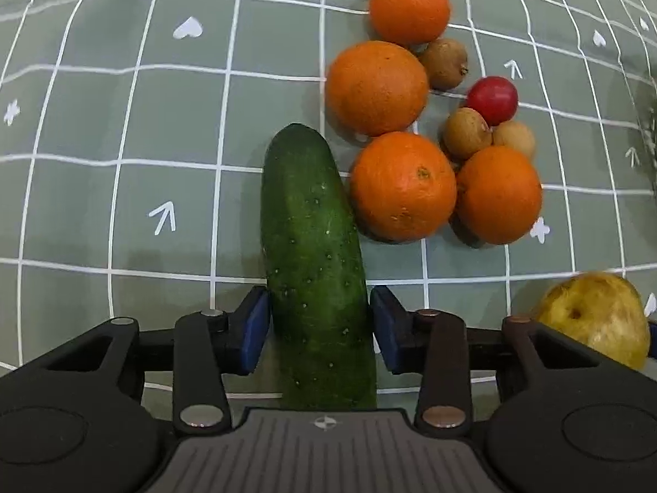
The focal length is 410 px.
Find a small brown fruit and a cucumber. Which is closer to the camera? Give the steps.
Small brown fruit: pixel (511, 133), depth ~ 18.9 cm
Cucumber: pixel (308, 228), depth ~ 14.5 cm
Depths: 14.5 < 18.9
Closer: cucumber
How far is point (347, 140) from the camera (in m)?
0.20
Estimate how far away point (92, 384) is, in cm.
6.2
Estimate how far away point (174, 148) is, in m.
0.18
